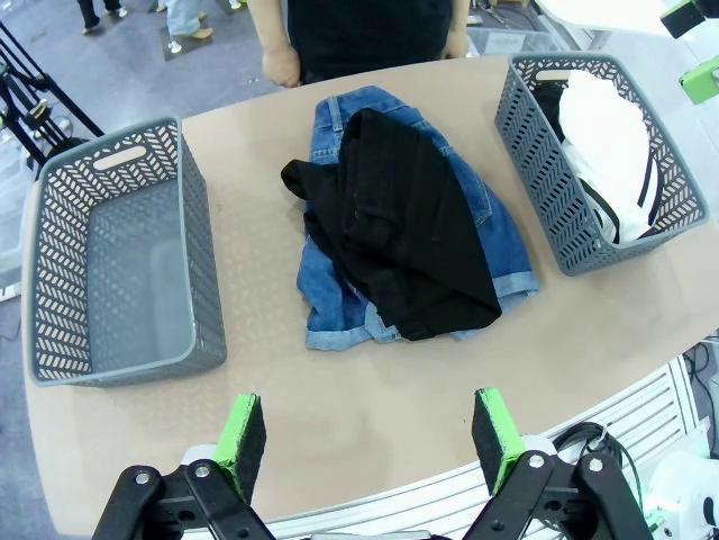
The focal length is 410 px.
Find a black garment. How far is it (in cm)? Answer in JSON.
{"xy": [388, 214], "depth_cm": 42.8}
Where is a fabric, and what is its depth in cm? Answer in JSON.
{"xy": [343, 320], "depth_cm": 46.0}
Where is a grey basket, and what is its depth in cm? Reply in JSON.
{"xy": [582, 250], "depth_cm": 44.1}
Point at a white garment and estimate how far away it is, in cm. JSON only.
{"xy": [604, 145], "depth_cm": 41.8}
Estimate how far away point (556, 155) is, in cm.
43.7
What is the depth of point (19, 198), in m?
1.45
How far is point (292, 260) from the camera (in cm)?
51.2
